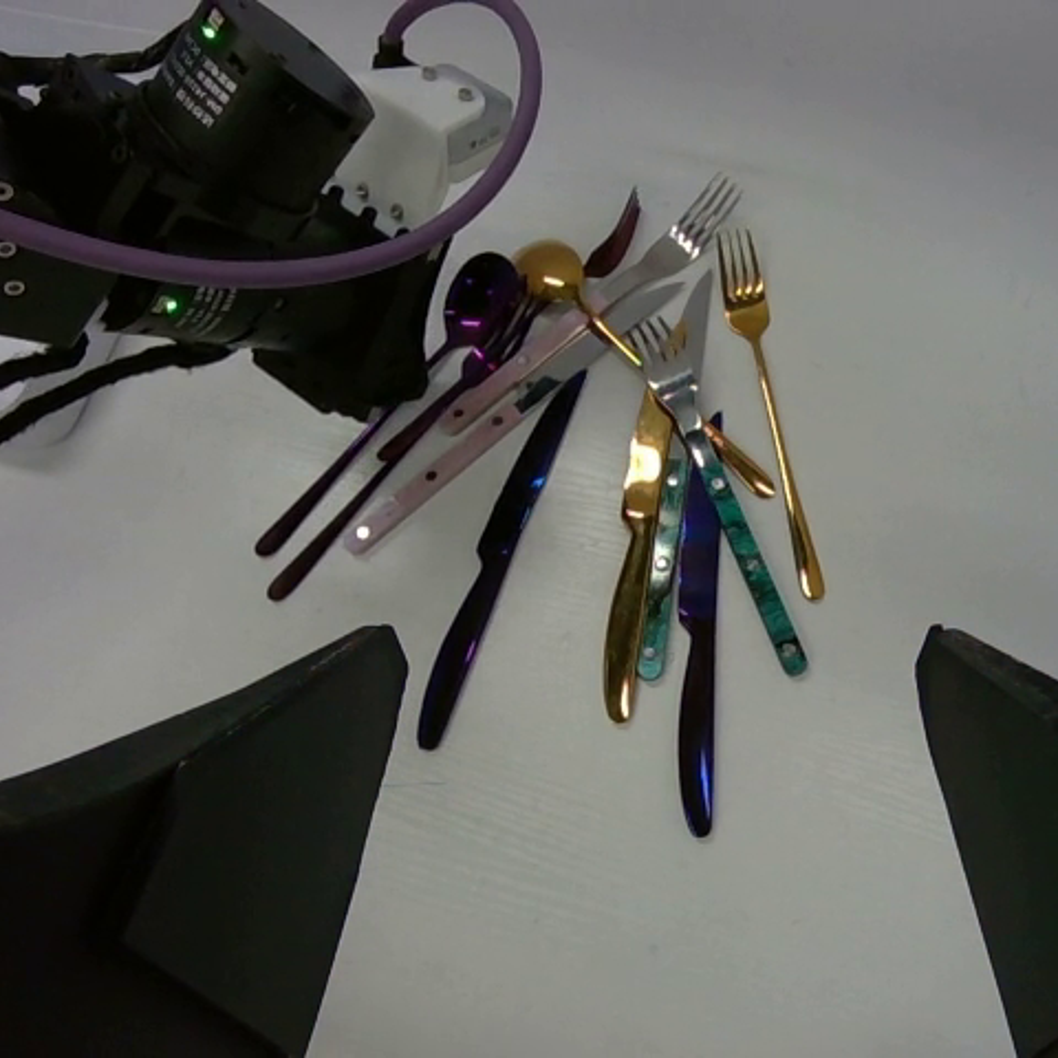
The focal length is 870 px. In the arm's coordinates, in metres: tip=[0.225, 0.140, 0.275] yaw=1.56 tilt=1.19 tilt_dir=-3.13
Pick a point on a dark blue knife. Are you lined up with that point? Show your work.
Dark blue knife: at (516, 501)
Spot straight below the gripper: (693, 762)
Error right in the image: about -0.089 m
Error up in the image: about 0.132 m
Image right, in the arm's axes = (cos(yaw), sin(yaw)) = (cos(1.56), sin(1.56)) = (0.011, 1.000)
Image up, in the arm's axes = (-sin(yaw), cos(yaw)) = (-1.000, 0.011)
Move = error right * image right + error up * image up = -0.089 * (0.011, 1.000) + 0.132 * (-1.000, 0.011) = (-0.133, -0.088) m
New position = tip + move = (0.225, 0.140) + (-0.133, -0.088) = (0.092, 0.052) m
Distance to move = sqrt((-0.133)^2 + (-0.088)^2) = 0.159 m
Lined up (within 0.02 m)? 0.159 >= 0.02, so no
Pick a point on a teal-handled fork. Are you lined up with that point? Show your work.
Teal-handled fork: at (668, 364)
Spot straight below the gripper: (693, 762)
Error right in the image: about -0.010 m
Error up in the image: about 0.209 m
Image right, in the arm's axes = (cos(yaw), sin(yaw)) = (cos(1.56), sin(1.56)) = (0.011, 1.000)
Image up, in the arm's axes = (-sin(yaw), cos(yaw)) = (-1.000, 0.011)
Move = error right * image right + error up * image up = -0.010 * (0.011, 1.000) + 0.209 * (-1.000, 0.011) = (-0.209, -0.008) m
New position = tip + move = (0.225, 0.140) + (-0.209, -0.008) = (0.016, 0.132) m
Distance to move = sqrt((-0.209)^2 + (-0.008)^2) = 0.209 m
Lined up (within 0.02 m)? 0.209 >= 0.02, so no
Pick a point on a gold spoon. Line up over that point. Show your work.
Gold spoon: at (552, 265)
Spot straight below the gripper: (693, 762)
Error right in the image: about -0.076 m
Error up in the image: about 0.272 m
Image right, in the arm's axes = (cos(yaw), sin(yaw)) = (cos(1.56), sin(1.56)) = (0.011, 1.000)
Image up, in the arm's axes = (-sin(yaw), cos(yaw)) = (-1.000, 0.011)
Move = error right * image right + error up * image up = -0.076 * (0.011, 1.000) + 0.272 * (-1.000, 0.011) = (-0.273, -0.073) m
New position = tip + move = (0.225, 0.140) + (-0.273, -0.073) = (-0.048, 0.067) m
Distance to move = sqrt((-0.273)^2 + (-0.073)^2) = 0.283 m
Lined up before moving (within 0.02 m)? 0.283 >= 0.02, so no
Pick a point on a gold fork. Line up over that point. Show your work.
Gold fork: at (746, 307)
Spot straight below the gripper: (693, 762)
Error right in the image: about 0.033 m
Error up in the image: about 0.244 m
Image right, in the arm's axes = (cos(yaw), sin(yaw)) = (cos(1.56), sin(1.56)) = (0.011, 1.000)
Image up, in the arm's axes = (-sin(yaw), cos(yaw)) = (-1.000, 0.011)
Move = error right * image right + error up * image up = 0.033 * (0.011, 1.000) + 0.244 * (-1.000, 0.011) = (-0.244, 0.036) m
New position = tip + move = (0.225, 0.140) + (-0.244, 0.036) = (-0.019, 0.176) m
Distance to move = sqrt((-0.244)^2 + 0.036^2) = 0.247 m
Lined up before moving (within 0.02 m)? 0.247 >= 0.02, so no
